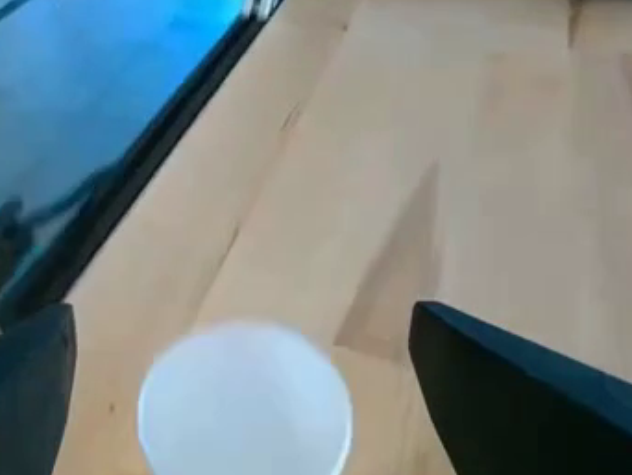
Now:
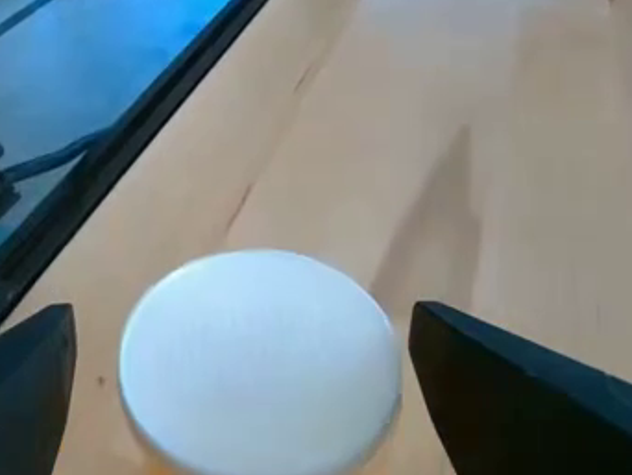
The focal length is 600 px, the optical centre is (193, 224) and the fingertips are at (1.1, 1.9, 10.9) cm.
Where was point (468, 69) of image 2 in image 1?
[438, 109]
